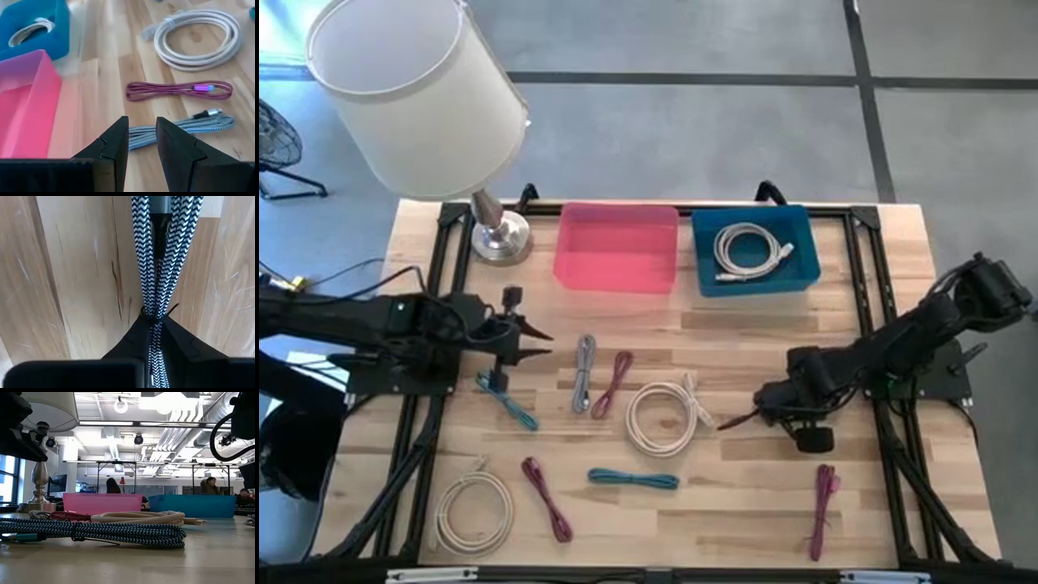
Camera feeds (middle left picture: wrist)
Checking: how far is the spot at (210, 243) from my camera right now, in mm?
approximately 82 millimeters
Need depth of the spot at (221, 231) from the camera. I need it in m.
approximately 0.080 meters
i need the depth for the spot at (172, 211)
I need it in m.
approximately 0.072 meters
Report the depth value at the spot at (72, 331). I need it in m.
approximately 0.109 meters
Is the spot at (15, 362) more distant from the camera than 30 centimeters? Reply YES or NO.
NO
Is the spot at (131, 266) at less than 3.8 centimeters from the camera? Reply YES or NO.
NO
